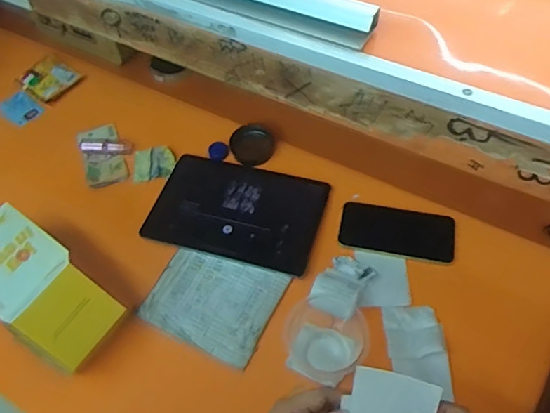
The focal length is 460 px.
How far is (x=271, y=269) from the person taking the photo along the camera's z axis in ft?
2.079

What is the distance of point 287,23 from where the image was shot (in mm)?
372

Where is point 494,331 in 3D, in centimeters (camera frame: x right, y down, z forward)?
(26.7, 15.3, 56.0)

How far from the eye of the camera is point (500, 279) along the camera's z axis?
59.6 centimetres

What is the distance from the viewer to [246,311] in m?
0.602

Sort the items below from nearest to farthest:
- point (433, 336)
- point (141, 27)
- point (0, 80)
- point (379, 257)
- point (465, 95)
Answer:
point (465, 95)
point (141, 27)
point (433, 336)
point (379, 257)
point (0, 80)

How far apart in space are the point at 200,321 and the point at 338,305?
0.592ft

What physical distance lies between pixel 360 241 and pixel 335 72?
329 millimetres

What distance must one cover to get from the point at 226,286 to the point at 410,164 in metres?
0.340

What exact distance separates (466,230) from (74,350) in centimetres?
53.5

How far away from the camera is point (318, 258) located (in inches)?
24.95

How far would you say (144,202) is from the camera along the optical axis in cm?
70.2

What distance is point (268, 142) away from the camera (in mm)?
745

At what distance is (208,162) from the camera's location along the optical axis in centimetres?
73.8

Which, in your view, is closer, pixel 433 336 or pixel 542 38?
pixel 433 336

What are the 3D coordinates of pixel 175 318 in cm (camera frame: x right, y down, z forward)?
(-13.1, 14.7, 60.5)

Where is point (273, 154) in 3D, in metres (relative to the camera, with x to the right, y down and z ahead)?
(-0.003, -0.084, 0.737)

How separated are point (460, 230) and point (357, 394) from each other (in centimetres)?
36.2

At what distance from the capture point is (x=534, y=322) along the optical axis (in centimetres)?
55.8

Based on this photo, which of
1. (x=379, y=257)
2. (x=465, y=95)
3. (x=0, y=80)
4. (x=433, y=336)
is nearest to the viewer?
(x=465, y=95)

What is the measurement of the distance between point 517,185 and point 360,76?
14.6 cm

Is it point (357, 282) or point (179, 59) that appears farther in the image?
point (357, 282)

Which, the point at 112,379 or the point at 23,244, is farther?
the point at 112,379
